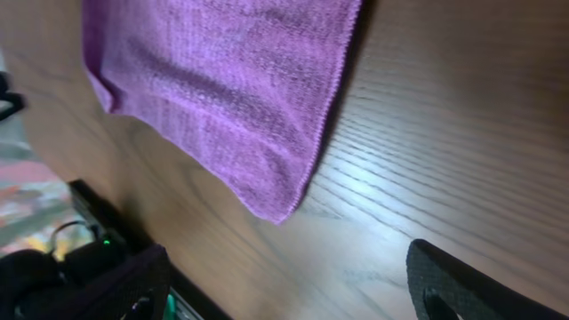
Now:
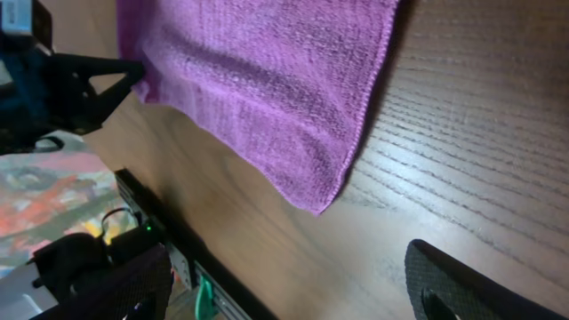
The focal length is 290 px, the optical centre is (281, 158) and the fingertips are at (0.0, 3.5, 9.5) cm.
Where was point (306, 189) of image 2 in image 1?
[268, 201]
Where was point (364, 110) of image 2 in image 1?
[320, 132]
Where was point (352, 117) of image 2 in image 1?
[309, 137]
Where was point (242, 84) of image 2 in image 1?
[208, 102]
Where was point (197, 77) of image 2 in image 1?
[164, 93]
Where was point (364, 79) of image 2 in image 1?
[320, 105]
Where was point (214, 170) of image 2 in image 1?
[178, 181]
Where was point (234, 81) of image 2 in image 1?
[200, 98]
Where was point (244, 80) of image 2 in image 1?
[210, 98]
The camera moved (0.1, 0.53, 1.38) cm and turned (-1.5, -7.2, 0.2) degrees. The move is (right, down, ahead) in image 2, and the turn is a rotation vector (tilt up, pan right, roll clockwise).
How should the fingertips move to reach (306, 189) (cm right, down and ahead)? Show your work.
Same point in image 1: (268, 201)
Lens distortion: small
Without the rotation = (268, 201) rotated by (1.5, 7.2, -0.2) degrees = (305, 193)
Parallax in y = 193 - 189 = 4 px, too small to triangulate
Estimated depth ≈ 21.7 cm
Right of the camera = (x - centre x) * depth / focal length = (306 - 281) * 21.7 / 290 = 1.9 cm
Down from the camera = (y - centre y) * depth / focal length = (189 - 158) * 21.7 / 290 = 2.3 cm
From the fingertips = (right, down, depth) - fingertips = (1.9, 2.3, 21.7) - (0.0, 3.5, 9.5) = (1.9, -1.2, 12.2) cm
Is that point where the fingertips would close? no
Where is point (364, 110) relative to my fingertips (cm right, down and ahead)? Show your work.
Same point in image 1: (320, 132)
Lens distortion: small, but the shift is too small to rely on once the turn is undone
Estimated depth ≈ 15.6 cm
Right of the camera = (x - centre x) * depth / focal length = (364 - 281) * 15.6 / 290 = 4.5 cm
Down from the camera = (y - centre y) * depth / focal length = (110 - 158) * 15.6 / 290 = -2.6 cm
From the fingertips = (right, down, depth) - fingertips = (4.5, -2.6, 15.6) - (0.0, 3.5, 9.5) = (4.5, -6.1, 6.1) cm
Is that point where the fingertips would close? no
